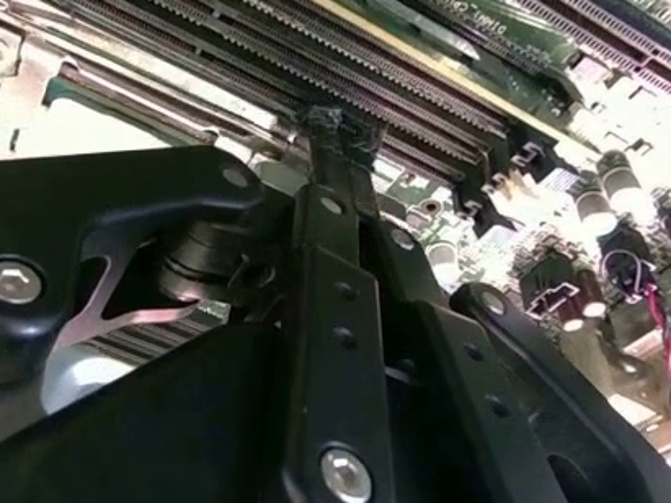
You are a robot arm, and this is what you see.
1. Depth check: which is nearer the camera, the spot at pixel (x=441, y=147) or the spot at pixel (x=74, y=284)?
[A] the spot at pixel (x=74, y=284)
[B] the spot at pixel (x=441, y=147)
A
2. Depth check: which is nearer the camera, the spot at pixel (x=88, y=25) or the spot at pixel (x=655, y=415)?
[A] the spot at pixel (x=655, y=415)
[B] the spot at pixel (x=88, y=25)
B
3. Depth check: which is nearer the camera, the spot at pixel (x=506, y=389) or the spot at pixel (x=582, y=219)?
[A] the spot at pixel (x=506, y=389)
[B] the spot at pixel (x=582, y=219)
A
